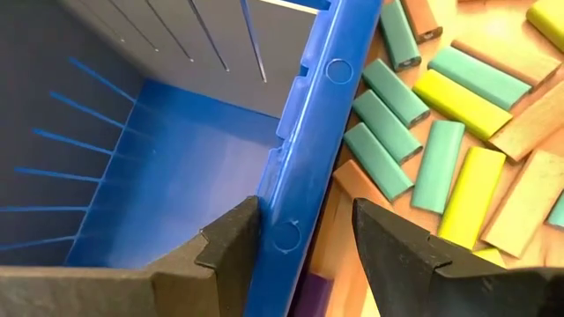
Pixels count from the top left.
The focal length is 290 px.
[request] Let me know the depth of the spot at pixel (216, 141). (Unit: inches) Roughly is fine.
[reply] 11
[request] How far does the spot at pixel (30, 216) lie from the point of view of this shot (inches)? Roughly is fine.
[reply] 9
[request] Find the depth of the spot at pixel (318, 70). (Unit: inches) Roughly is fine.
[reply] 4
